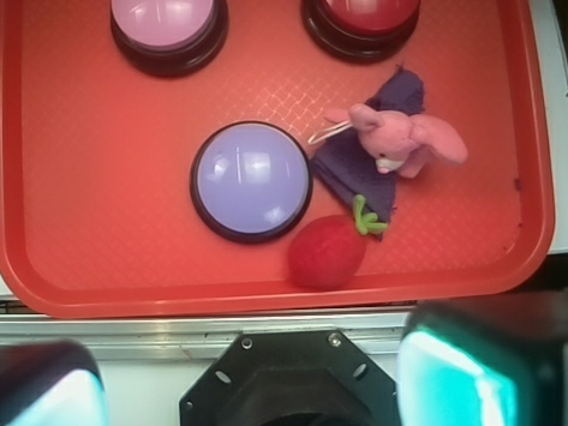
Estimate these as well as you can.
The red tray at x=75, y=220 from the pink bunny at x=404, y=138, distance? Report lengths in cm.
Approximately 23.2cm.
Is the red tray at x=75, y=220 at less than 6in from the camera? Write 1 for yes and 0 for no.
0
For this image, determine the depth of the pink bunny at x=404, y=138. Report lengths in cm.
Close to 25.2cm.
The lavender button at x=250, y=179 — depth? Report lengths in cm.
The camera is 25.5cm from the lavender button at x=250, y=179.
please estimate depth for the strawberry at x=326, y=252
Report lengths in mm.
About 250mm from the camera.
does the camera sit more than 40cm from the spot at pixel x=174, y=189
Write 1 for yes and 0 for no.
0
